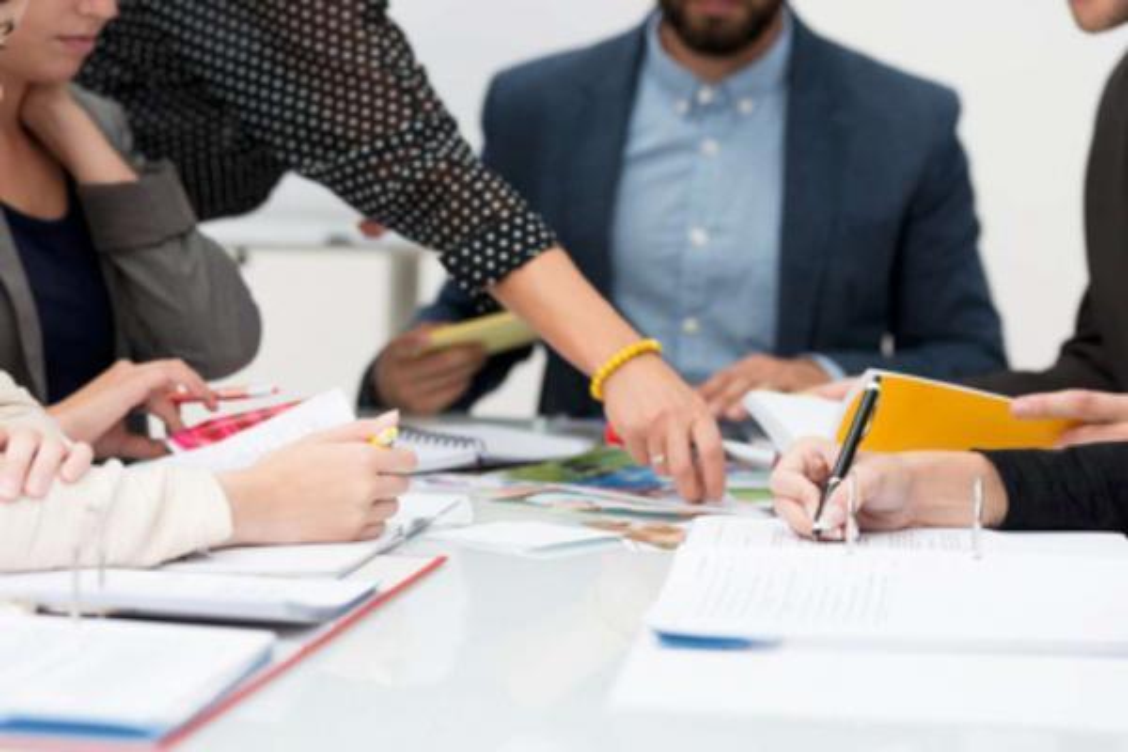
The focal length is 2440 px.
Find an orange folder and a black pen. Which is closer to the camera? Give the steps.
Orange folder: pixel (944, 418), depth ≈ 186.6 cm
Black pen: pixel (850, 446), depth ≈ 168.5 cm
Compare the depths: 168.5 < 186.6
Answer: black pen
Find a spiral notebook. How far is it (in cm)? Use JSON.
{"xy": [484, 446], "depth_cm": 211.4}
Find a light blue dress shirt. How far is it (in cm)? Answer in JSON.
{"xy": [702, 207], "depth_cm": 269.6}
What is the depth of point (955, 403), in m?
1.863
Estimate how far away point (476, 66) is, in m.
3.676
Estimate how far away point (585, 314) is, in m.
2.063
